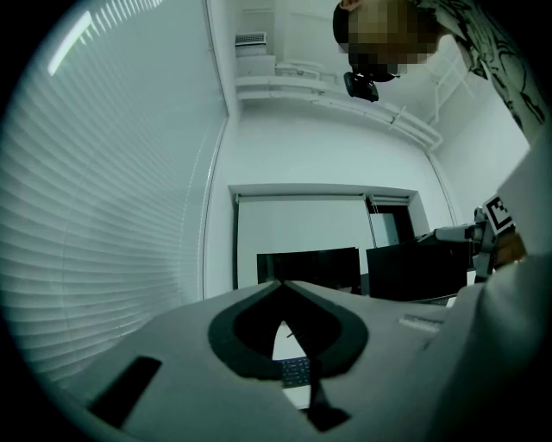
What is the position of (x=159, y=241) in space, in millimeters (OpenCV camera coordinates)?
(-398, 72, 346)

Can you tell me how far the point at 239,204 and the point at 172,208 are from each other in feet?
2.31

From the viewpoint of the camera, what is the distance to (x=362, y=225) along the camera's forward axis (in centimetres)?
112.1

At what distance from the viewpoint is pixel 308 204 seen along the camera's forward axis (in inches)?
45.19

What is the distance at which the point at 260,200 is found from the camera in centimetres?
113.2

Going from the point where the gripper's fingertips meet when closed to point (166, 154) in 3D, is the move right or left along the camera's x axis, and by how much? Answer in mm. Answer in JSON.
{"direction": "left", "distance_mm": 414}

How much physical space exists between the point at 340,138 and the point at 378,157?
0.51m

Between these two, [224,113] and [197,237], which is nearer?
[197,237]

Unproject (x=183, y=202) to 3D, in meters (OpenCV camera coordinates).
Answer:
(-0.407, -0.075, 0.483)

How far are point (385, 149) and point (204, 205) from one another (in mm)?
2085

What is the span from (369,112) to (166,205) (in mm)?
2154

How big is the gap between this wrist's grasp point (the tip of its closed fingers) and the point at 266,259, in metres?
0.60

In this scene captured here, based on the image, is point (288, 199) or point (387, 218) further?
point (387, 218)

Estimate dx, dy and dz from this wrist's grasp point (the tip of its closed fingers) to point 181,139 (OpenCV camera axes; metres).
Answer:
(-0.419, -0.395, 0.315)

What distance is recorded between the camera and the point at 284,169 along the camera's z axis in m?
1.07

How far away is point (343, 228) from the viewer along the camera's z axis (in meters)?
1.10

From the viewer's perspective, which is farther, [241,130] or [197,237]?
[241,130]

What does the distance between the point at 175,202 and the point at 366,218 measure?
1.46 m

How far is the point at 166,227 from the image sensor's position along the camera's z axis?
38.4cm

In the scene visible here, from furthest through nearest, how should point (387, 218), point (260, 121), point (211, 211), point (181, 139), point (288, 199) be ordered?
1. point (387, 218)
2. point (260, 121)
3. point (288, 199)
4. point (211, 211)
5. point (181, 139)

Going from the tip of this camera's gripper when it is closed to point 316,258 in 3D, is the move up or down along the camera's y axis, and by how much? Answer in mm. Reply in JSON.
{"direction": "down", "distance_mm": 163}

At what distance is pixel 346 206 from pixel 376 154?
0.84 meters

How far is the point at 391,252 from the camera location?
55.2 centimetres

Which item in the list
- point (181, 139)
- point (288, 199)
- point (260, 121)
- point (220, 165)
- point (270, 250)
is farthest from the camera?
point (260, 121)

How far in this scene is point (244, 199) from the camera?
112.7 cm

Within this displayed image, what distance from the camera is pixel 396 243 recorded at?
1.35m

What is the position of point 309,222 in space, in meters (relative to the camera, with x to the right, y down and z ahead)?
(0.264, 0.020, 1.100)
